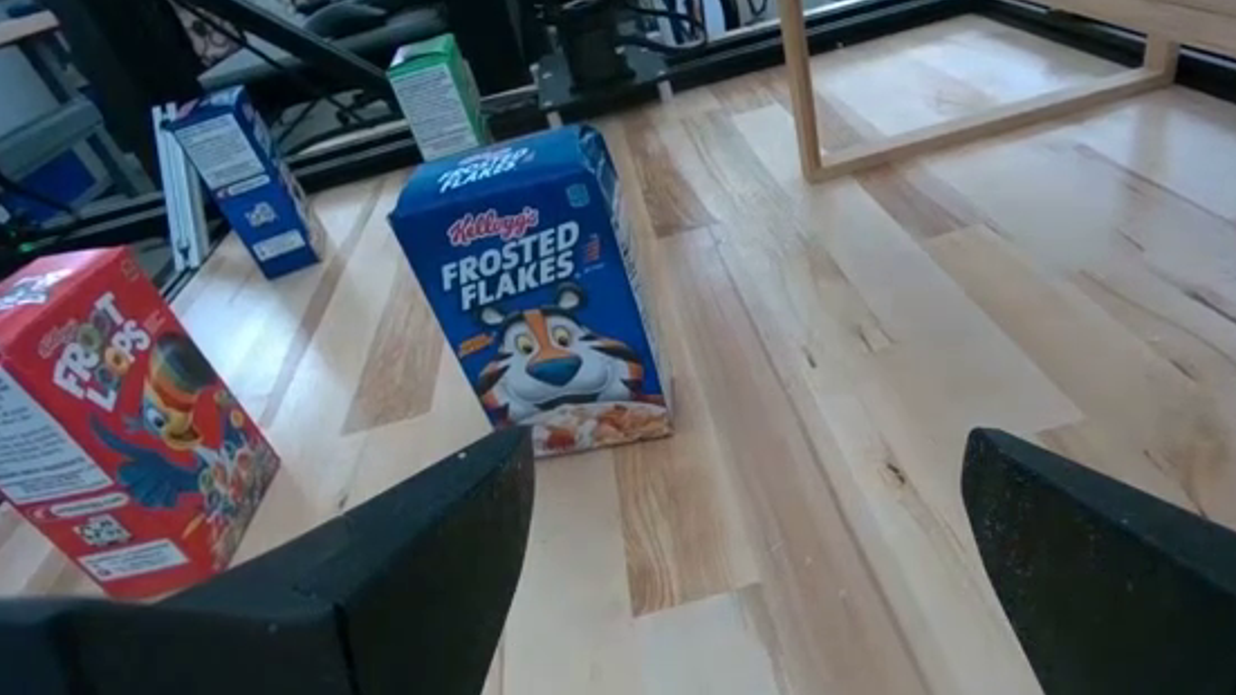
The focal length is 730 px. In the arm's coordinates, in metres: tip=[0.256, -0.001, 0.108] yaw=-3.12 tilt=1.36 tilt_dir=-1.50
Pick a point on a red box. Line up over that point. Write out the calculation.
Red box: pixel (111, 436)
Going straight down, the gripper lands: below the image
Offset right in the image ≈ -0.234 m
Offset up in the image ≈ 0.116 m
Image right, in the arm's axes = (cos(yaw), sin(yaw)) = (cos(-3.12), sin(-3.12)) = (-1.000, -0.022)
Image up, in the arm's axes = (-sin(yaw), cos(yaw)) = (0.022, -1.000)
Move = offset right * image right + offset up * image up = -0.234 * (-1.000, -0.022) + 0.116 * (0.022, -1.000) = (0.237, -0.111) m
Goal = tip + move = (0.256, -0.001) + (0.237, -0.111) = (0.493, -0.112) m
Length of the move = sqrt(0.237^2 + (-0.111)^2) = 0.262 m
Lined up before the move (within 0.02 m)? 0.262 >= 0.02, so no
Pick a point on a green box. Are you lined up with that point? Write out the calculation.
Green box: pixel (431, 75)
Going straight down, the gripper lands: below the image
Offset right in the image ≈ -0.182 m
Offset up in the image ≈ 0.410 m
Image right, in the arm's axes = (cos(yaw), sin(yaw)) = (cos(-3.12), sin(-3.12)) = (-1.000, -0.022)
Image up, in the arm's axes = (-sin(yaw), cos(yaw)) = (0.022, -1.000)
Move = offset right * image right + offset up * image up = -0.182 * (-1.000, -0.022) + 0.410 * (0.022, -1.000) = (0.191, -0.406) m
Goal = tip + move = (0.256, -0.001) + (0.191, -0.406) = (0.447, -0.407) m
Length of the move = sqrt(0.191^2 + (-0.406)^2) = 0.449 m
Lined up (within 0.02 m)? 0.449 >= 0.02, so no
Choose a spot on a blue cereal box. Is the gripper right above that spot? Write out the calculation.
Blue cereal box: pixel (510, 227)
Going straight down, the gripper lands: below the image
Offset right in the image ≈ -0.077 m
Offset up in the image ≈ 0.151 m
Image right, in the arm's axes = (cos(yaw), sin(yaw)) = (cos(-3.12), sin(-3.12)) = (-1.000, -0.022)
Image up, in the arm's axes = (-sin(yaw), cos(yaw)) = (0.022, -1.000)
Move = offset right * image right + offset up * image up = -0.077 * (-1.000, -0.022) + 0.151 * (0.022, -1.000) = (0.080, -0.149) m
Goal = tip + move = (0.256, -0.001) + (0.080, -0.149) = (0.336, -0.150) m
Length of the move = sqrt(0.080^2 + (-0.149)^2) = 0.169 m
Lined up (within 0.02 m)? 0.169 >= 0.02, so no
